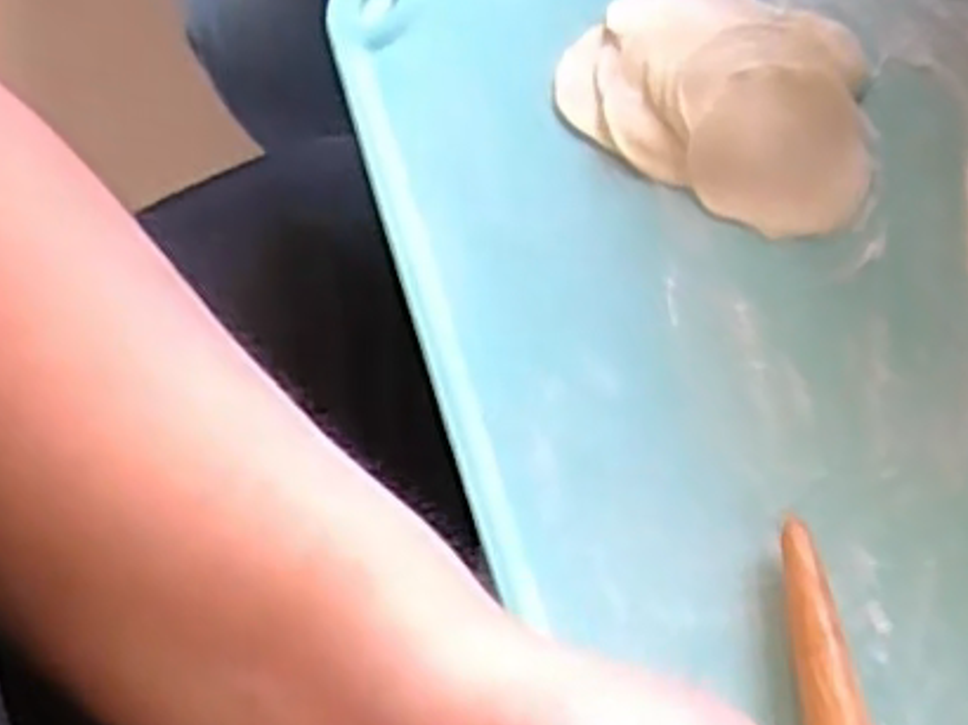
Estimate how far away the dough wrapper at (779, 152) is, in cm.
44.4
